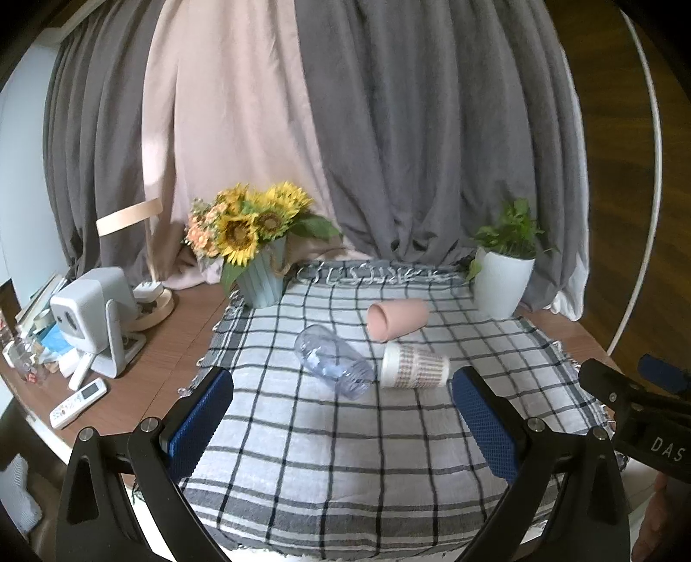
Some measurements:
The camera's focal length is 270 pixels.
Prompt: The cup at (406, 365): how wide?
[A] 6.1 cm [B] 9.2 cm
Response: A

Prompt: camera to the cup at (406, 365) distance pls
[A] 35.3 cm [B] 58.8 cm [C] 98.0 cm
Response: A

